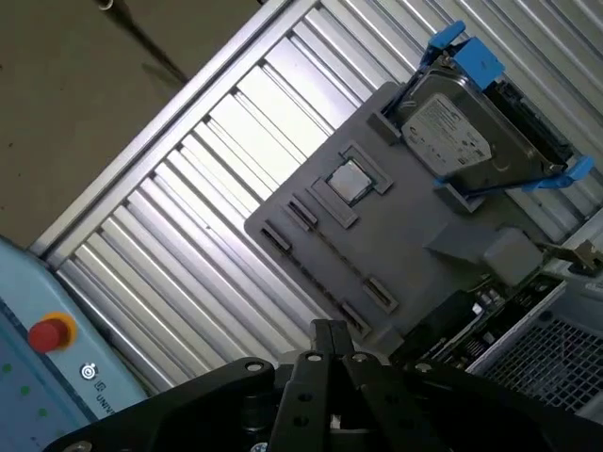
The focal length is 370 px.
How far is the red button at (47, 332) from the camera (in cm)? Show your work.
Real size ~ 2.8 cm
Edges: (43, 320), (53, 349)
Size in pixels = sqrt((53 - 43)**2 + (349 - 320)**2) = 31 px
Depth = focal length * real size / size in pixels = 370 * 2.8 / 31 = 33.4 cm
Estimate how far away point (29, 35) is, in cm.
108.5
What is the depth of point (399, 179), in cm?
36.3
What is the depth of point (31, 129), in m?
1.10
